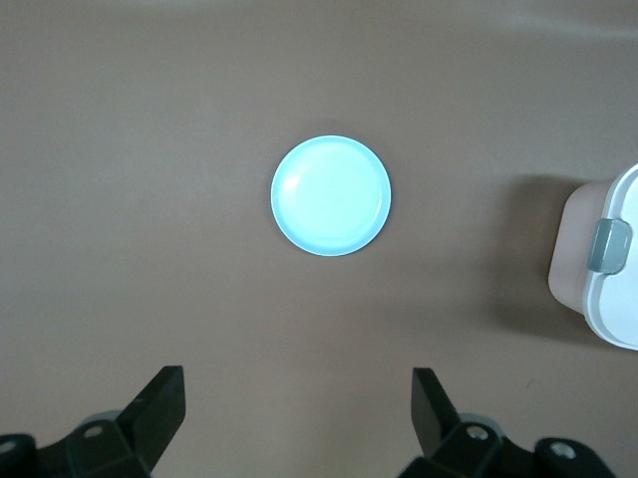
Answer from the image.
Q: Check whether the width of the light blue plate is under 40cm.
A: yes
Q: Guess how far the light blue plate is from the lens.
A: 60.9cm
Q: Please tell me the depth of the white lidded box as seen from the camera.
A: 45.8cm
